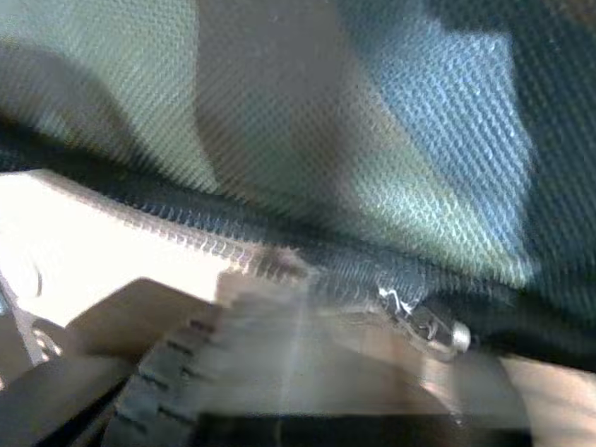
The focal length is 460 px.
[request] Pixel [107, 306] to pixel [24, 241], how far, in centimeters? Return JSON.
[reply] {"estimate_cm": 10.1}
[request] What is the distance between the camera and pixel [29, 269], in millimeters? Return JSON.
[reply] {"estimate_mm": 478}
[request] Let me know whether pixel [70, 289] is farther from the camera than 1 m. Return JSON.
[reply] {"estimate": false}
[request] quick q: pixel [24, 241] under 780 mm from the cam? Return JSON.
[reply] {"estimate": true}
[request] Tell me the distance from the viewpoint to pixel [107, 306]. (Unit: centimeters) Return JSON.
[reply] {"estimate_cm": 44.8}
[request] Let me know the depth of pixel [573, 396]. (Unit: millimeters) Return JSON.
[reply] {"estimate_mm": 278}
